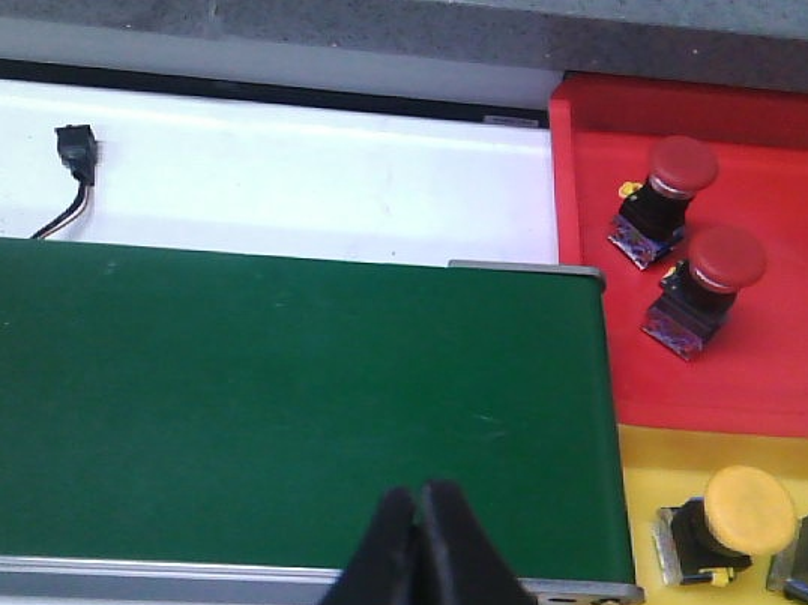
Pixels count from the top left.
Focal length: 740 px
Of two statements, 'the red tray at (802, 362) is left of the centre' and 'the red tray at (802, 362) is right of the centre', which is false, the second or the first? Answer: the first
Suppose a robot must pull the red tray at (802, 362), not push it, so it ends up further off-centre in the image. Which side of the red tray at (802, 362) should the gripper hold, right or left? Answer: right
